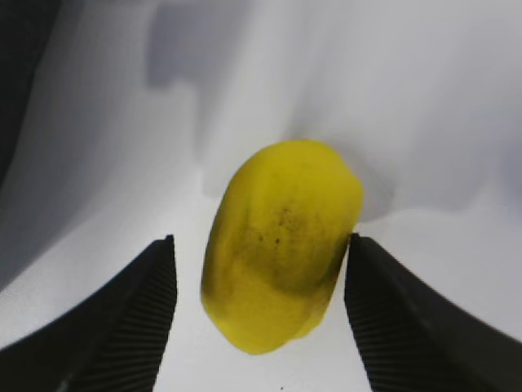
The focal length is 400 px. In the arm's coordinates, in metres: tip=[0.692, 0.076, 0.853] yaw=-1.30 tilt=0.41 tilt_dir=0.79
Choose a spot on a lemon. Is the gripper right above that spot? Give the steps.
Lemon: pixel (282, 245)
Where the gripper would land: (258, 265)
Error right in the picture ≈ 0.008 m
Error up in the picture ≈ 0.007 m
Picture right, in the arm's axes = (cos(yaw), sin(yaw)) = (cos(-1.30), sin(-1.30)) = (0.267, -0.964)
Picture up, in the arm's axes = (-sin(yaw), cos(yaw)) = (0.964, 0.267)
Move = error right × picture right + error up × picture up = 0.008 × (0.267, -0.964) + 0.007 × (0.964, 0.267) = (0.009, -0.006) m
Target = tip + move = (0.692, 0.076) + (0.009, -0.006) = (0.701, 0.070) m
Length of the move = √(0.009² + (-0.006)²) = 0.011 m
Lined up (within 0.02 m)? 0.011 < 0.02, so yes
